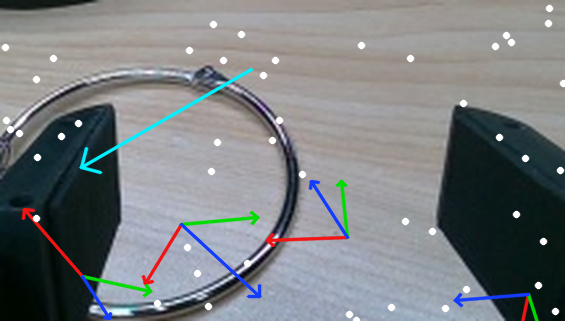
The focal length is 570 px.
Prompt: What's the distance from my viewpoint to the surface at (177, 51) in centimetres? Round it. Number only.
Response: 20

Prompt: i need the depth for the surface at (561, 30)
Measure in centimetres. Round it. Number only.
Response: 20

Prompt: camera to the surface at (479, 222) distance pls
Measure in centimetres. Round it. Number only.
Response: 9

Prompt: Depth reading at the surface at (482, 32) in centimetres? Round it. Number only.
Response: 20

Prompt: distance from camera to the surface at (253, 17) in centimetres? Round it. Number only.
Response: 21

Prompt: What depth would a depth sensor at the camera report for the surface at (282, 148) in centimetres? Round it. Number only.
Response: 17

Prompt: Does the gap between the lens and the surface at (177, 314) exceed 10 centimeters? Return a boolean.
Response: True

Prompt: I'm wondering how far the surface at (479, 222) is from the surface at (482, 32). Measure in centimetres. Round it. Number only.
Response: 13

